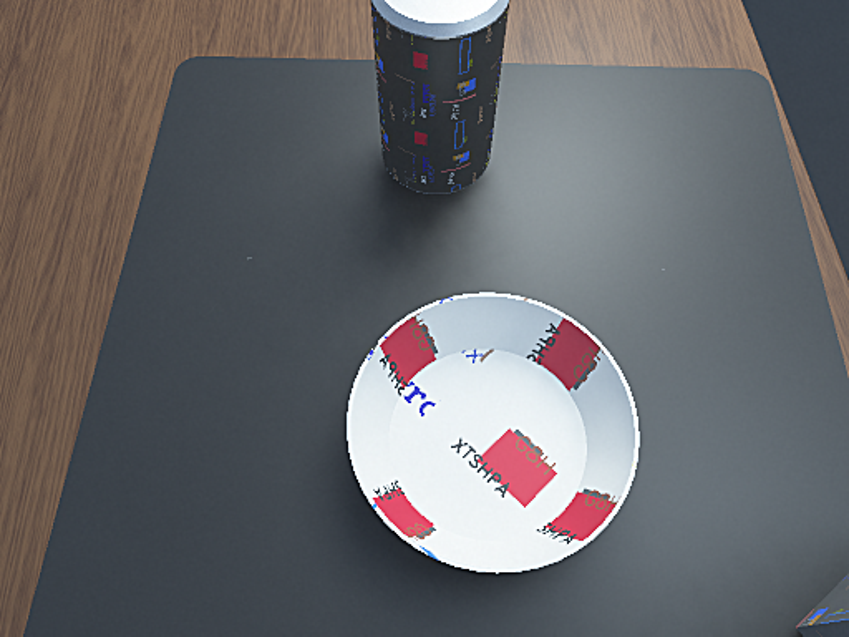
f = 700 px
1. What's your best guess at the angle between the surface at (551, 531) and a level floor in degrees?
56
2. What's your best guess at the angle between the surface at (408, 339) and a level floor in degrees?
62
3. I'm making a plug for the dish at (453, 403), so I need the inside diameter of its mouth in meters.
0.13
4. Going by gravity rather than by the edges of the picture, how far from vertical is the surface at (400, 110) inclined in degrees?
0
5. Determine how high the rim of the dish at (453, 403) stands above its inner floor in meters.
0.03
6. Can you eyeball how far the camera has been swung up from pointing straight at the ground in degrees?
27
